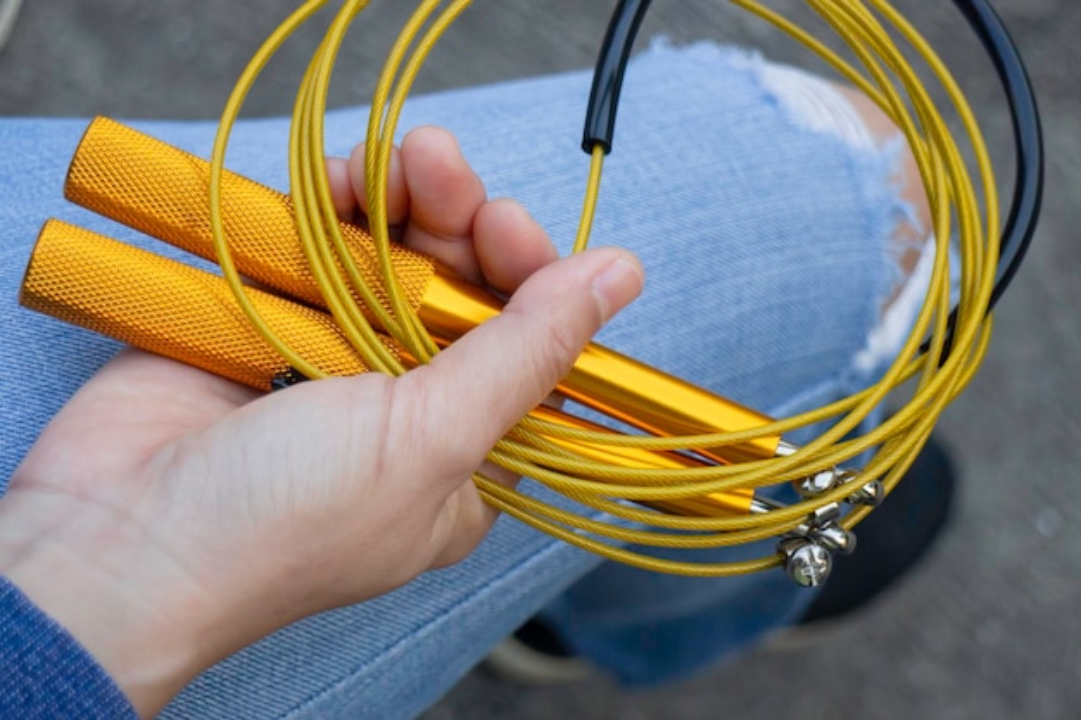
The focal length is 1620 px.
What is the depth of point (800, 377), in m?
0.42
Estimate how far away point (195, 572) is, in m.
0.32
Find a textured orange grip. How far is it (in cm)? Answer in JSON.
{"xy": [434, 294], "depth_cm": 34.4}
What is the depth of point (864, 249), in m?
0.42
